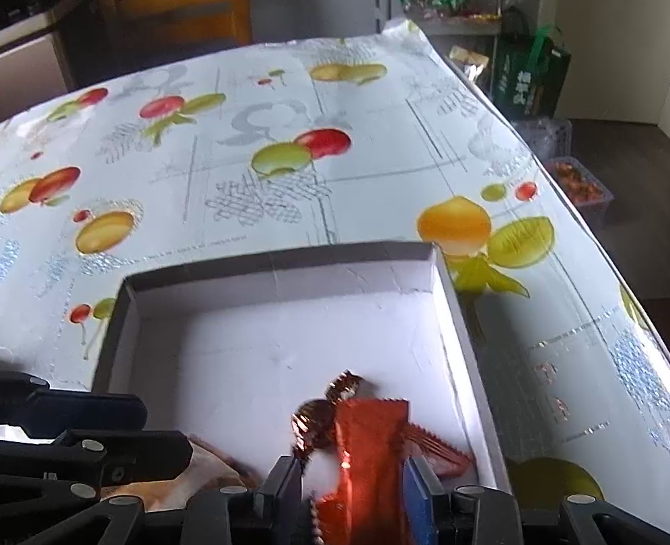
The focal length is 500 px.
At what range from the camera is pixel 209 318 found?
304 mm

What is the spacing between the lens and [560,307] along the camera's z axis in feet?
0.913

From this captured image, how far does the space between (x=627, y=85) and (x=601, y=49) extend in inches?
10.02

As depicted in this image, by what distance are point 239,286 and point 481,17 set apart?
1.288 metres

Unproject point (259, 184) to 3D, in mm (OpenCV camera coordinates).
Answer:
(-62, -75, 413)

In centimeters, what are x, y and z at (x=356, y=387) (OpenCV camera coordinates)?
(1.2, 6.0, 26.0)

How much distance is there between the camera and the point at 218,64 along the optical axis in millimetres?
630

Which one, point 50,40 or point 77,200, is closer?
point 77,200

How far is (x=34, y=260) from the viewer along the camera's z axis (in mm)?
379

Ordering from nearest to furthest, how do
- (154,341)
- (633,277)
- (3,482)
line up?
(3,482)
(154,341)
(633,277)

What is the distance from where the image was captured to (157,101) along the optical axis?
0.568 m

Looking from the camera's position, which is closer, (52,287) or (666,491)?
(666,491)

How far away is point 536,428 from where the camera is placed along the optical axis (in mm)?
235

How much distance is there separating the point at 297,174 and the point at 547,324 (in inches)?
9.39

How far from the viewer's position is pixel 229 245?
35.9cm

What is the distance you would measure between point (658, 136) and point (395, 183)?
2.214 meters

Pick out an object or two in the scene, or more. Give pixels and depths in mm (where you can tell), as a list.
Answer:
- orange-red snack bar [370, 465]
- shallow white box [275, 350]: 285 mm
- brown foil candy [319, 414]: 237 mm

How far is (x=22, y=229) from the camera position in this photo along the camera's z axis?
415 millimetres
